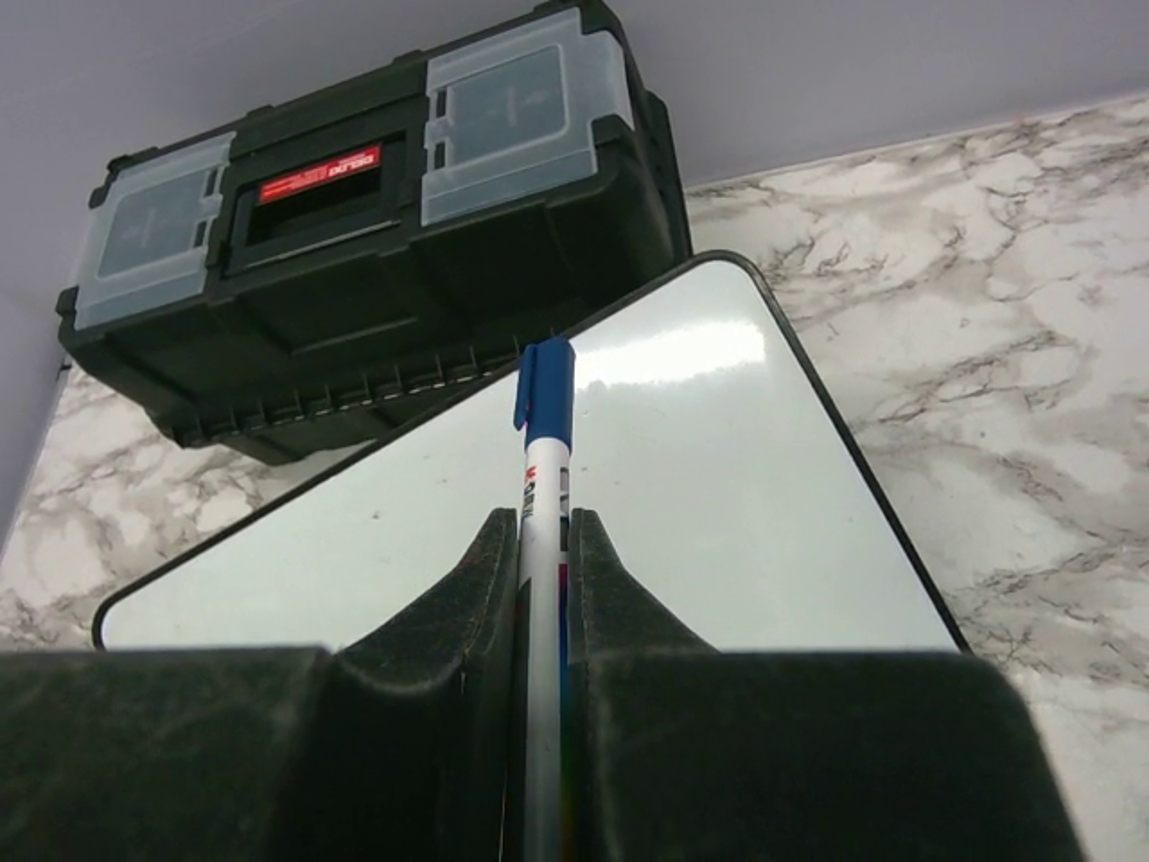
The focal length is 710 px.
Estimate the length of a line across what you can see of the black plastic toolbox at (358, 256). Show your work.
Physical size ≈ 41.2 cm
Endpoints: (76, 359), (672, 144)
Size in the image = √((672 − 76)² + (359 − 144)²) = 634 px
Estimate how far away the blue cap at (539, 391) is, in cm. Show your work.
Physical size ≈ 1.4 cm
Endpoints: (518, 391), (574, 393)
Size in the image = √((574 − 518)² + (393 − 391)²) = 56 px
Depth = focal length × physical size ÷ size in the image = 710 × 1.4 ÷ 56 = 17.7 cm
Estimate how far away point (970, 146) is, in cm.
54.3
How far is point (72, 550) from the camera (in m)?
0.665
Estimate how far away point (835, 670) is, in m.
0.034
